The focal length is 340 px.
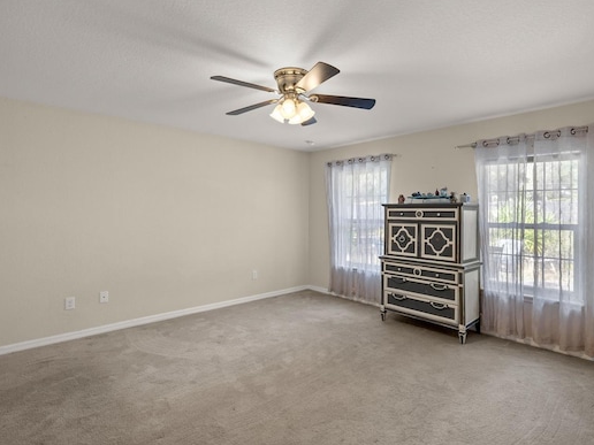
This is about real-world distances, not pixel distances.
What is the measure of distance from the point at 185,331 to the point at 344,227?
269 cm

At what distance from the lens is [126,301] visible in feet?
13.2

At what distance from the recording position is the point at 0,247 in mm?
3258

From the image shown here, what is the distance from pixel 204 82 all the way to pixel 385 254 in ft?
9.51

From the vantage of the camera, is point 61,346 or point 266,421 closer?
point 266,421

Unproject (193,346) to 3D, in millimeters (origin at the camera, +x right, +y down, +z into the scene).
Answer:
(-1026, 1237, 3453)

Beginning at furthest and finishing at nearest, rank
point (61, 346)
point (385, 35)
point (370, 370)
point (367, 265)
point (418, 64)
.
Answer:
point (367, 265)
point (61, 346)
point (370, 370)
point (418, 64)
point (385, 35)

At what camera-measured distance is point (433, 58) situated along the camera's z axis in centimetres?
229

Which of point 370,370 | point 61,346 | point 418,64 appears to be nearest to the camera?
point 418,64

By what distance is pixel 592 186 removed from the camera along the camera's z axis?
304 centimetres

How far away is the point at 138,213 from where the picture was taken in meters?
4.09

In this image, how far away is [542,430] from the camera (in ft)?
6.99

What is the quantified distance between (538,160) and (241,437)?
3.58m

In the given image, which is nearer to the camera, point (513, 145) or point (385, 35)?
point (385, 35)

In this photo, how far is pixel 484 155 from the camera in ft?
12.2

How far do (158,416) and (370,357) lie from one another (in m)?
1.84

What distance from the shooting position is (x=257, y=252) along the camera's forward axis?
5.25 m

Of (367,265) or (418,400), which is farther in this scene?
(367,265)

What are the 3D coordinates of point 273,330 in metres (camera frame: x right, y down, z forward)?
(-0.26, 1.22, 3.89)

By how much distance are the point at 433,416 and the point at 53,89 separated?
156 inches

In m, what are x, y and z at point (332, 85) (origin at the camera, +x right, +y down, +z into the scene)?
(0.29, -1.13, 2.78)

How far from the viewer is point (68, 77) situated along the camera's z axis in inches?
107

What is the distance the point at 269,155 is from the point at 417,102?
8.67 ft
